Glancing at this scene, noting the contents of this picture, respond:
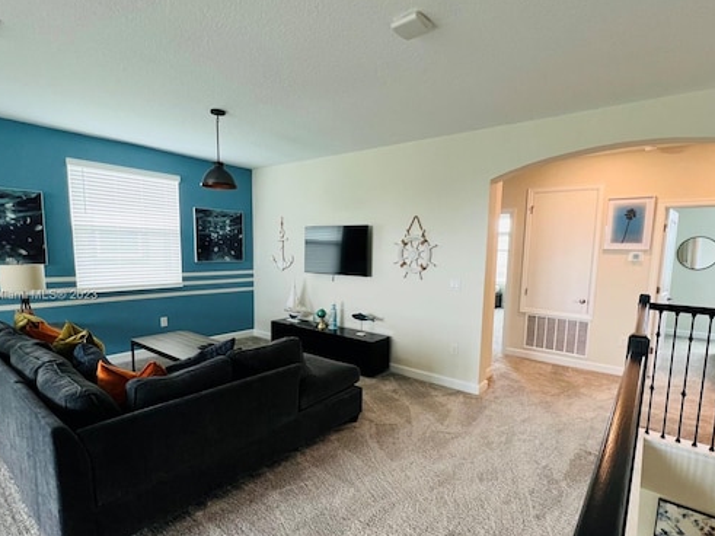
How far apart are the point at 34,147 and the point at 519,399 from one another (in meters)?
5.49

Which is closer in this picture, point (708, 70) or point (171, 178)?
point (708, 70)

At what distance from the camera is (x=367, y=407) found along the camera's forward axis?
3538mm

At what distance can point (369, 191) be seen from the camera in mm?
4787

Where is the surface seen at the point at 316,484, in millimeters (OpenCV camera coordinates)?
(-249, 1359, 2359)

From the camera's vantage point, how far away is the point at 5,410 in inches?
85.4

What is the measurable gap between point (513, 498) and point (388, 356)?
248cm

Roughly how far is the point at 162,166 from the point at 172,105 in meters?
1.94

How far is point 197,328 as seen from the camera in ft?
18.6

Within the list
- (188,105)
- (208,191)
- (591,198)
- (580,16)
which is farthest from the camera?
(208,191)

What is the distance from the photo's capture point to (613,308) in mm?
4467

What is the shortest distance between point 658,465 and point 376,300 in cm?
309

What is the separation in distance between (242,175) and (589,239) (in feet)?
16.1

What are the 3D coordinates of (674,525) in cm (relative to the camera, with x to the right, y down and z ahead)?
(271, 219, 303)

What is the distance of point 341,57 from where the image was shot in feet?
8.36

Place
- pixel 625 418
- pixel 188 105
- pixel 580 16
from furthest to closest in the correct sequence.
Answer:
pixel 188 105 > pixel 580 16 > pixel 625 418

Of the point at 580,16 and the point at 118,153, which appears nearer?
the point at 580,16

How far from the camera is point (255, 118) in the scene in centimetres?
378

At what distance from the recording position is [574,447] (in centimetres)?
276

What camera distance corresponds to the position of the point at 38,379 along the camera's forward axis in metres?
2.09

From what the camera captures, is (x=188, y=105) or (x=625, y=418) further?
(x=188, y=105)

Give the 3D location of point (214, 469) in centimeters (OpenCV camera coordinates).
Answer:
(-81, 116, 220)

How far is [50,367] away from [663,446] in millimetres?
3977
